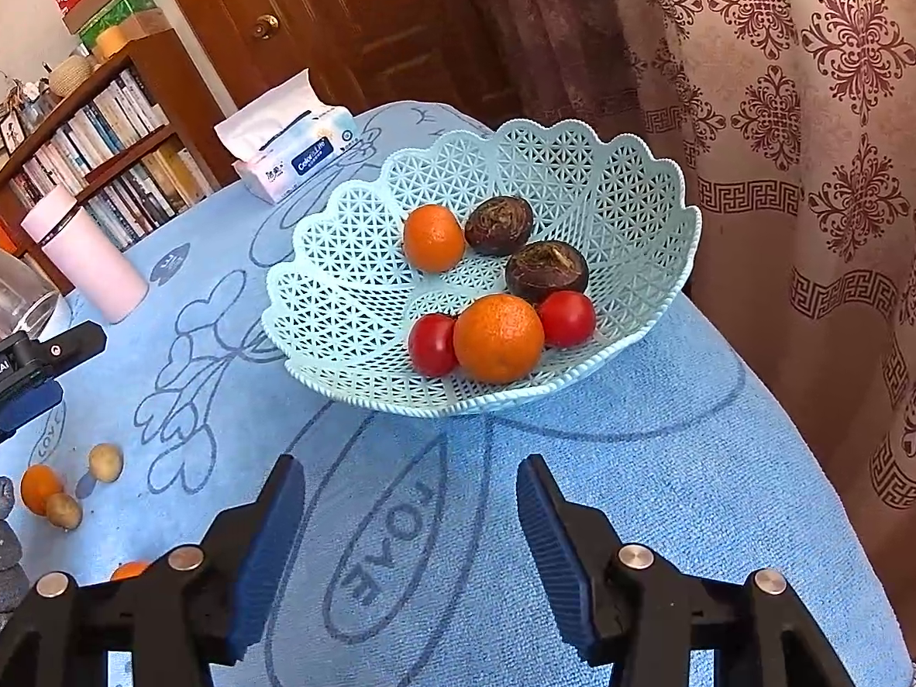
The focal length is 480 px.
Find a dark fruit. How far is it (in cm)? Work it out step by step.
Location: (499, 224)
Opposite edges: (465, 226), (533, 226)
Span in pixels = 533 − 465 = 68 px
Real span ≈ 4.0 cm
Distance = focal length × real span / span in pixels = 480 × 4.0 / 68 = 28.2 cm
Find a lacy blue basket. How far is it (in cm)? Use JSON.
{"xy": [349, 298], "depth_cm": 26.9}
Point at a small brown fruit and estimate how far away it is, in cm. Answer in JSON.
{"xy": [64, 511], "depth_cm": 25.3}
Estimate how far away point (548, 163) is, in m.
0.269
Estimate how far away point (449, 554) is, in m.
0.167
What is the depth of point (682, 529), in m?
0.134
